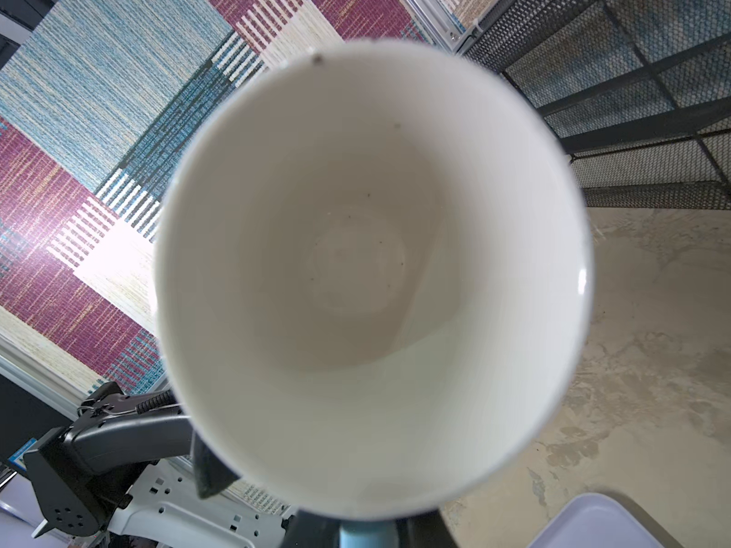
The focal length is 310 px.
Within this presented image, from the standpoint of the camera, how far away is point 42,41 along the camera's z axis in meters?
0.529

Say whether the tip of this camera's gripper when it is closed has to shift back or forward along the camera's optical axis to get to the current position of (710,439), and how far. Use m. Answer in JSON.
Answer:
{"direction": "forward", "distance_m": 0.186}

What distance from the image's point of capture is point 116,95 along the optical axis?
0.562 metres

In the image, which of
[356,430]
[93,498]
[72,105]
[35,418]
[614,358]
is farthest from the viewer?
[35,418]

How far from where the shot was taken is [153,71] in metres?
0.564

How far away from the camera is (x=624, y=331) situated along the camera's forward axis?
40.3 cm

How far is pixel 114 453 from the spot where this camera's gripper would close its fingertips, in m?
0.348

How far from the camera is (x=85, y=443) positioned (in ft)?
1.009

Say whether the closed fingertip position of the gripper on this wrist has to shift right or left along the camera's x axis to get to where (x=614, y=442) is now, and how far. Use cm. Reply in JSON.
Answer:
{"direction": "right", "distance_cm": 27.1}

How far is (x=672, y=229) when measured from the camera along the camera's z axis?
0.444 m

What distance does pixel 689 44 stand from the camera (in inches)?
14.40

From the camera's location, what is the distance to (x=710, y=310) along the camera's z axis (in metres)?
0.344

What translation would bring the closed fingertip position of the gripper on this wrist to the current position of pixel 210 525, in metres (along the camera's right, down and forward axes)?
(-0.188, 0.238, 0.285)

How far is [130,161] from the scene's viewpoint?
0.586 m

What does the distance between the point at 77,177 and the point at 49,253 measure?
15.0 cm

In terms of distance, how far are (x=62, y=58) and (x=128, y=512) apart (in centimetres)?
68.7

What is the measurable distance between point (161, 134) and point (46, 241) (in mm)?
290

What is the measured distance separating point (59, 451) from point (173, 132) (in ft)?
1.663

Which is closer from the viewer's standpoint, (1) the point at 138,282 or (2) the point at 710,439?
(2) the point at 710,439

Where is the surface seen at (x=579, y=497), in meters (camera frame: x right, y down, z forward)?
(0.218, 0.213, 0.314)

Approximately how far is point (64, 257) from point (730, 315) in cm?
101.1

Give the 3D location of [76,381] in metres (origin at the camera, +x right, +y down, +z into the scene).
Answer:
(-0.599, 0.208, 0.644)

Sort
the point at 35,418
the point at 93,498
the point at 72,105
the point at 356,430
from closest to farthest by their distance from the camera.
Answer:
the point at 356,430, the point at 93,498, the point at 72,105, the point at 35,418

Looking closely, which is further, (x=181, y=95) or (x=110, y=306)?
(x=110, y=306)

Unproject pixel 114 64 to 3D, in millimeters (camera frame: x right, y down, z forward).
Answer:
(-450, -354, 552)
